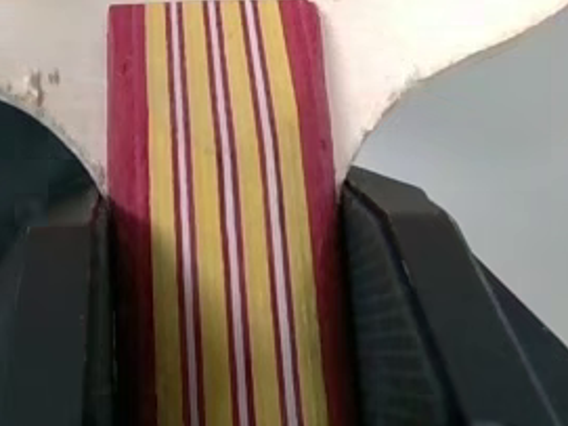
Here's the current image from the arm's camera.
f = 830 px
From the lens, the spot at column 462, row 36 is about 10.7 cm away.
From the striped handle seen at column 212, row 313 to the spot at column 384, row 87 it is 3.8 cm.
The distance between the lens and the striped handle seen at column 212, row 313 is 8.0 cm.
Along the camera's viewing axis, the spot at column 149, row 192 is 8.5 cm out.
